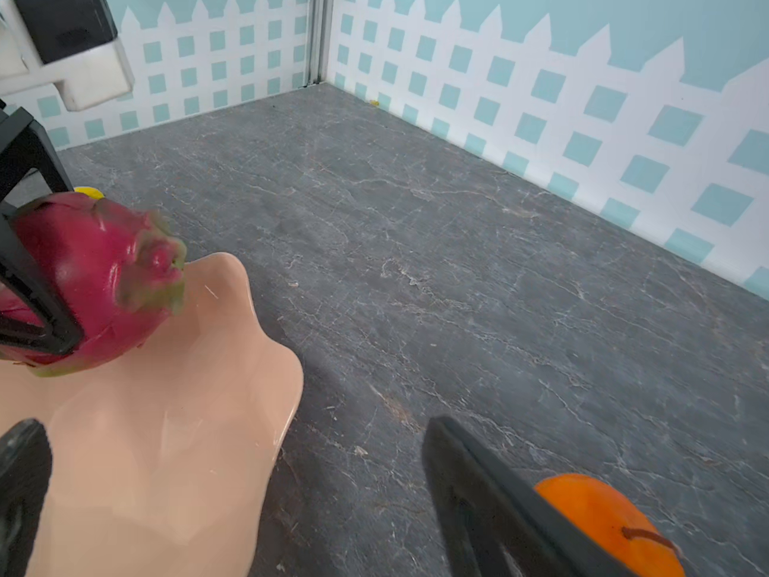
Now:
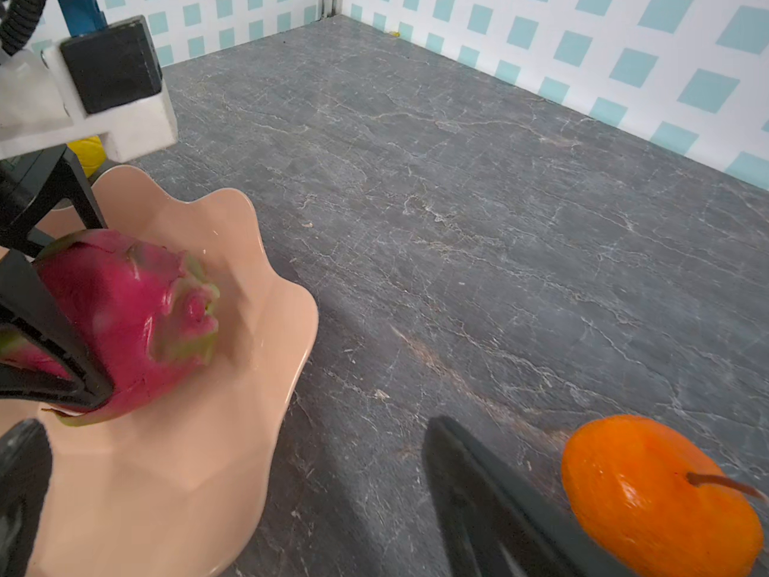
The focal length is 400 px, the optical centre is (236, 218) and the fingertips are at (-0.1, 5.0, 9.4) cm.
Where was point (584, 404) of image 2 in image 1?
[541, 462]
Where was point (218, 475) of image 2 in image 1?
[211, 528]
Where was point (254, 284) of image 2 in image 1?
[246, 339]
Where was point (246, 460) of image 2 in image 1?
[237, 513]
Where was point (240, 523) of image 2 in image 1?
[231, 575]
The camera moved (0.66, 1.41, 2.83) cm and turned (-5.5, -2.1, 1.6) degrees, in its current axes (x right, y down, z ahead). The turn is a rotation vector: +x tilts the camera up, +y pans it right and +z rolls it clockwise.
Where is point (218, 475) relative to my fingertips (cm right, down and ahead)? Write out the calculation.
Match in image 1: (211, 528)
Lens distortion: small
With the camera's turn undone = (211, 528) rotated by (5.5, 2.1, -1.6) degrees = (234, 471)
Shift in x = 234 − 218 = 16 px
Pixels from centre = 234 − 236 = -2 px
Depth = (focal length × move right − pixels from centre × move ahead) ÷ shift = (400 × 0.66 − (-2) × 2.83) ÷ 16 = (264 − (-5.66)) ÷ 16 = 269.66 ÷ 16 = 16.9 cm
Right of the camera ≈ -0.7 cm
Down from the camera ≈ 10.2 cm
From the fingertips = (right, down, depth) − fingertips = (-0.7, 10.2, 16.9) − (-0.1, 5.0, 9.4) = (-0.6, 5.2, 7.5) cm
Is that point where the fingertips would close? no
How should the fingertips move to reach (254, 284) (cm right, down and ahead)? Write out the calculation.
Match in image 1: (246, 339)
Lens distortion: small, but non-square pixels can throw off triangulation
Estimated depth ≈ 24.5 cm
Right of the camera ≈ 1.1 cm
Down from the camera ≈ 3.8 cm
From the fingertips = (right, down, depth) − fingertips = (1.1, 3.8, 24.5) − (-0.1, 5.0, 9.4) = (1.2, -1.2, 15.1) cm
Is that point where the fingertips would close? no
